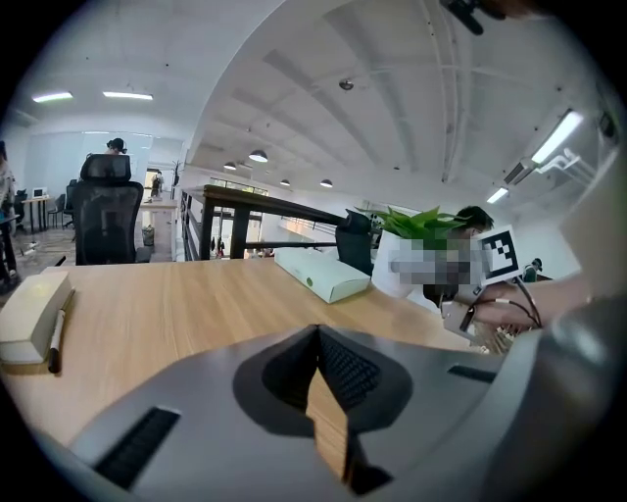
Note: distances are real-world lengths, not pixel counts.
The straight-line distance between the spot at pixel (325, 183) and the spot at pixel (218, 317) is 616 centimetres.
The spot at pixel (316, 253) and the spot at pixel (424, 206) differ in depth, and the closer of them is the spot at pixel (316, 253).
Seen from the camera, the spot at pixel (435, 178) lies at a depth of 398 centimetres.
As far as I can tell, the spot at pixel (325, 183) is 563 centimetres from the camera.
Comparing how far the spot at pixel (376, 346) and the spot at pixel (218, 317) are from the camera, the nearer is the spot at pixel (376, 346).
